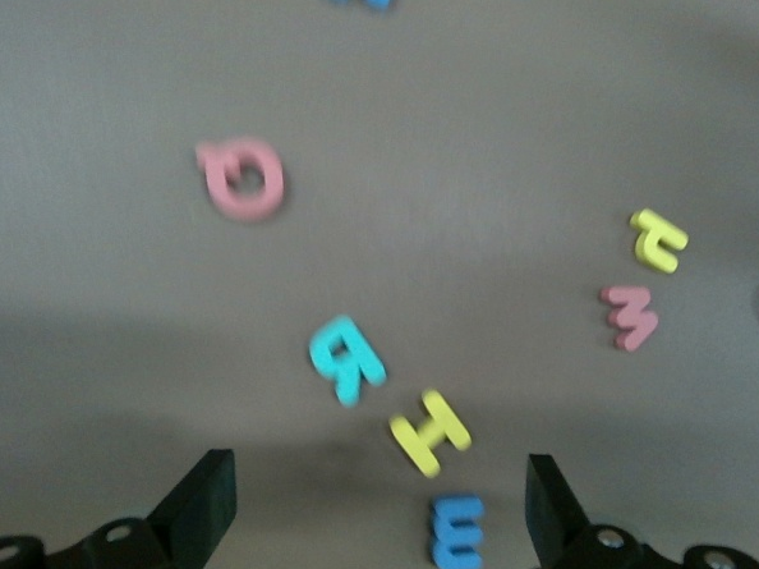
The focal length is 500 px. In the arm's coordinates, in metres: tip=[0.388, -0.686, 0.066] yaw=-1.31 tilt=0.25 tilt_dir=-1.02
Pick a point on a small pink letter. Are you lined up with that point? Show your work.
Small pink letter: pixel (222, 160)
Spot straight below the gripper: (353, 416)
Gap right in the picture ≈ -0.056 m
Gap up in the picture ≈ 0.120 m
Picture right, in the arm's axes = (cos(yaw), sin(yaw)) = (cos(-1.31), sin(-1.31)) = (0.258, -0.966)
Picture up, in the arm's axes = (-sin(yaw), cos(yaw)) = (0.966, 0.258)
Move = gap right · picture right + gap up · picture up = -0.056 · (0.258, -0.966) + 0.120 · (0.966, 0.258) = (0.101, 0.085) m
New position = tip + move = (0.388, -0.686) + (0.101, 0.085) = (0.489, -0.601) m
Distance to move = √(0.101² + 0.085²) = 0.132 m
Lined up (within 0.02 m)? 0.132 ≥ 0.02, so no
